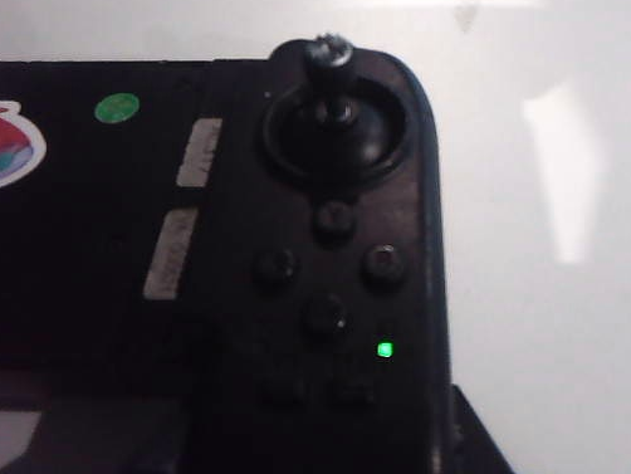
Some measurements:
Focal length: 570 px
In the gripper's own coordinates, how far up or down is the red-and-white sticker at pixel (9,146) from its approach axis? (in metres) 0.021 m up
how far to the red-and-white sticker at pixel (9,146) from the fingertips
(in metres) Roughly 0.088 m
